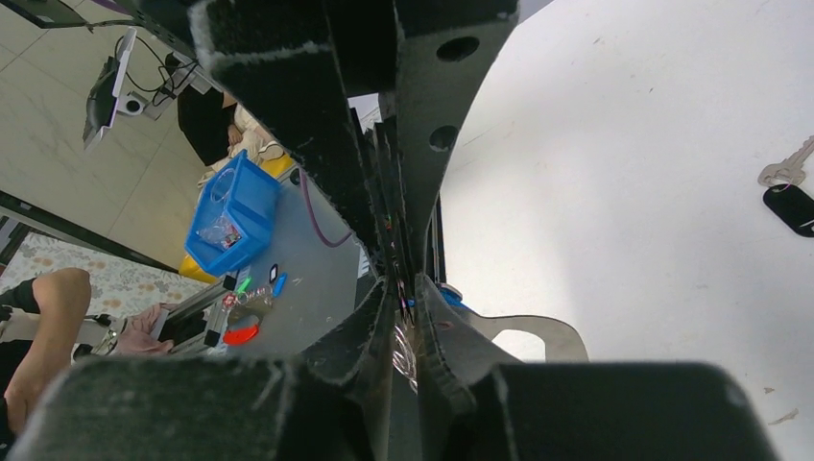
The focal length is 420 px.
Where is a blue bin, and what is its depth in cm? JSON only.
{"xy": [225, 215], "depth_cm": 80.4}
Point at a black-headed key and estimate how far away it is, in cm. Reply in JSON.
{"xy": [792, 206], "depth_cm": 29.6}
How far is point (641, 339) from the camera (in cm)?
31.9
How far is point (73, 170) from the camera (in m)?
2.286
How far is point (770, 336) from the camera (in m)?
0.270
